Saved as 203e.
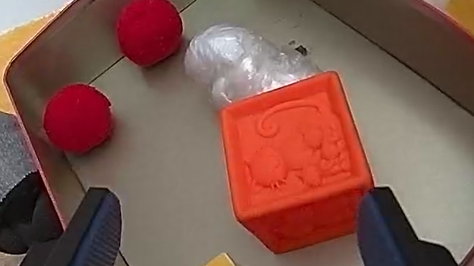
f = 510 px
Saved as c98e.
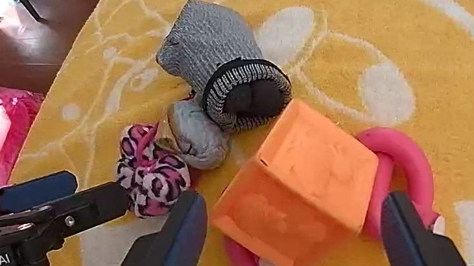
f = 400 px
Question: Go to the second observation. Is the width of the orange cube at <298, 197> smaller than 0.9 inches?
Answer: No

